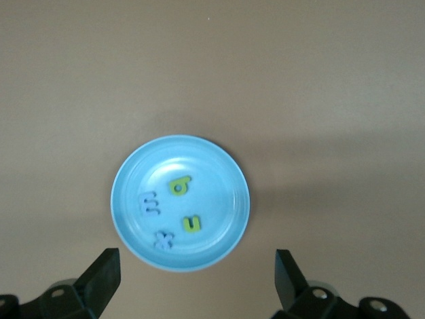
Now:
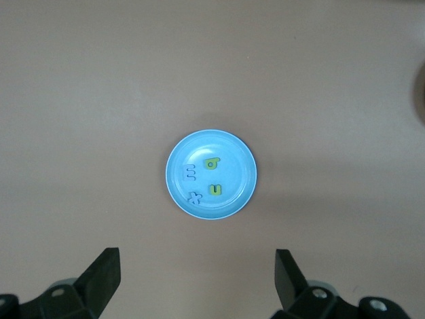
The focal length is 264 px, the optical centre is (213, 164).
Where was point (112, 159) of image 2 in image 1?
[35, 201]
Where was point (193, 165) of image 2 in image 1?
[154, 193]
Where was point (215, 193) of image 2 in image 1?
[192, 228]
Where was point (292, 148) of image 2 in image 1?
[297, 145]
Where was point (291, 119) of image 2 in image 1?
[289, 101]
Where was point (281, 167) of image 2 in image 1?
[284, 175]
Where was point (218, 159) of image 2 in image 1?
[189, 179]
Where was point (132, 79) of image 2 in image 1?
[42, 80]
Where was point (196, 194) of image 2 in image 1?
[165, 234]
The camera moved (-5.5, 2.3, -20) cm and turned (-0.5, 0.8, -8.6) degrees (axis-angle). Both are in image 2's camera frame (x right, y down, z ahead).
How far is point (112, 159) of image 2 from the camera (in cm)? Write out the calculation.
In image 1: (35, 201)
Lens distortion: small
With the camera's turn undone = (35, 201) rotated by (0.5, -0.8, 8.6) degrees = (26, 171)
Parallax in x = 26 - 112 = -86 px
Pixels from centre = 26 - 213 = -187 px
Depth = (focal length · move right - pixels from centre · move ahead) / parallax = (264 · (-5.5) - (-187) · (-20)) / (-86) = (-1452 - 3740) / (-86) = -5192 / (-86) = 60.4 cm
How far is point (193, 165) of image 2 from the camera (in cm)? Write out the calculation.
In image 1: (154, 193)
Lens distortion: small
With the camera's turn undone = (154, 193) rotated by (0.5, -0.8, 8.6) degrees = (147, 181)
Parallax in x = 147 - 193 = -46 px
Pixels from centre = 147 - 213 = -66 px
Depth = (focal length · move right - pixels from centre · move ahead) / parallax = (264 · (-5.5) - (-66) · (-20)) / (-46) = (-1452 - 1320) / (-46) = -2772 / (-46) = 60.3 cm
